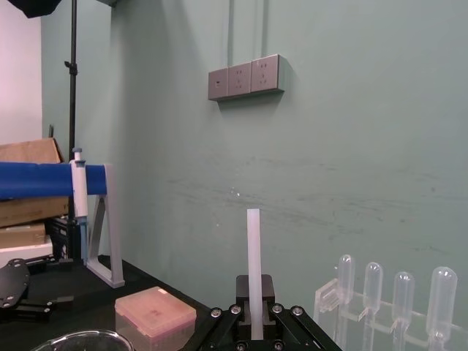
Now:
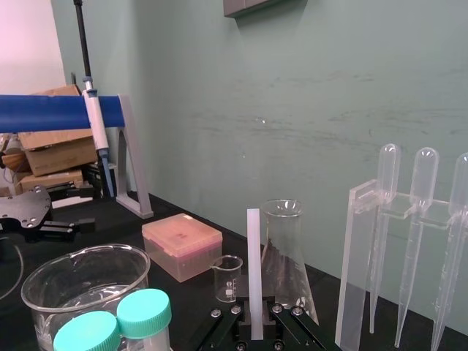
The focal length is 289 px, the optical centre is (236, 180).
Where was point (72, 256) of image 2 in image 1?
[52, 342]
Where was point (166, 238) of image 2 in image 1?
[140, 315]
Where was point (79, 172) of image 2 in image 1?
[42, 225]
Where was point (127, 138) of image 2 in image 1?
[107, 206]
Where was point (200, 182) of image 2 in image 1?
[172, 246]
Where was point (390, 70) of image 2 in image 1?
[350, 163]
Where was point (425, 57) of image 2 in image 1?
[376, 156]
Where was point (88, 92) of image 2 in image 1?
[76, 162]
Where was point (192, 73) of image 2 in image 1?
[174, 142]
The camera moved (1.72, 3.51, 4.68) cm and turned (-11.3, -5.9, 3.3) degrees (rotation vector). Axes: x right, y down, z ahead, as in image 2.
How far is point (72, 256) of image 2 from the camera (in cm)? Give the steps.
Same point in image 1: (52, 342)
Lens distortion: small
Without the rotation = (52, 342) rotated by (11.3, 5.9, -3.3) degrees = (111, 275)
Shift in x = 111 - 72 = 39 px
Pixels from centre = 111 - 236 = -125 px
Depth = (focal length * move right - pixels from centre * move ahead) / shift = (289 * 1.72 - (-125) * 4.68) / 39 = (497.08 - (-585)) / 39 = 1082.08 / 39 = 27.7 cm
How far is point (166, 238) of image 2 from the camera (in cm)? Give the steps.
Same point in image 1: (140, 315)
Lens distortion: small
Without the rotation = (140, 315) rotated by (11.3, 5.9, -3.3) degrees = (183, 252)
Shift in x = 183 - 166 = 17 px
Pixels from centre = 183 - 236 = -53 px
Depth = (focal length * move right - pixels from centre * move ahead) / shift = (289 * 1.72 - (-53) * 4.68) / 17 = (497.08 - (-248.04)) / 17 = 745.12 / 17 = 43.8 cm
